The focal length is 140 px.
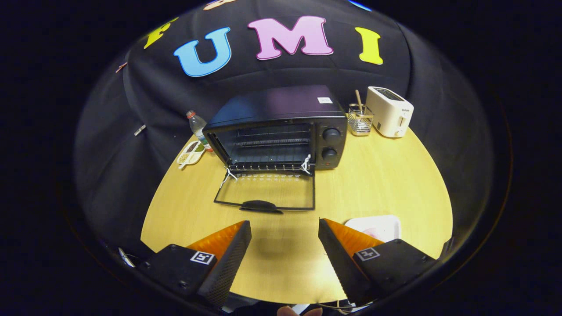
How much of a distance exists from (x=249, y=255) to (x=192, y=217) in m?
0.236

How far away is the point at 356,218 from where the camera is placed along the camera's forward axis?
283 mm

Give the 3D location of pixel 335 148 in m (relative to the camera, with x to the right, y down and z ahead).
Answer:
(0.119, -0.042, 0.323)

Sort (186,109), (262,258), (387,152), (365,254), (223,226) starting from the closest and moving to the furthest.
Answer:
(365,254), (262,258), (223,226), (387,152), (186,109)

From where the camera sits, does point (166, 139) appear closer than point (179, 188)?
No

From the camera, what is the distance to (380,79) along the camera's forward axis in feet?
1.655

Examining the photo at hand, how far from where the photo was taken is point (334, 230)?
0.370ft

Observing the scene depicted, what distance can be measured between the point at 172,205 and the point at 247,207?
0.343 meters

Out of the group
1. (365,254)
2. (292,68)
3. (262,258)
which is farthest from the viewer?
(292,68)

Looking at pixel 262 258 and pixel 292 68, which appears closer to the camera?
pixel 262 258

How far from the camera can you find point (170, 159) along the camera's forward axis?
793 mm

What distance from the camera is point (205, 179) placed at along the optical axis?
46.1 centimetres

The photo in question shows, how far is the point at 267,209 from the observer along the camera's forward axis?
33.2 cm

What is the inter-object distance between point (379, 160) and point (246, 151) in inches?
17.40

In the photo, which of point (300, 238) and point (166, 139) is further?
point (166, 139)

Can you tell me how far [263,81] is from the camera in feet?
1.861

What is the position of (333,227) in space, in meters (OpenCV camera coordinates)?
(0.046, 0.069, 0.119)

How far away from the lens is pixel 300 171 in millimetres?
398

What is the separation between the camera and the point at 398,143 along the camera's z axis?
1.379ft

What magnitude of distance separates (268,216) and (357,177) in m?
0.268

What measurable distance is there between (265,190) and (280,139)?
0.623ft

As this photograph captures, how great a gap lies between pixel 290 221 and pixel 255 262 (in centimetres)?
14.7

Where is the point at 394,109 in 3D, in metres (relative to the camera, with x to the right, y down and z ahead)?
(0.369, -0.211, 0.345)
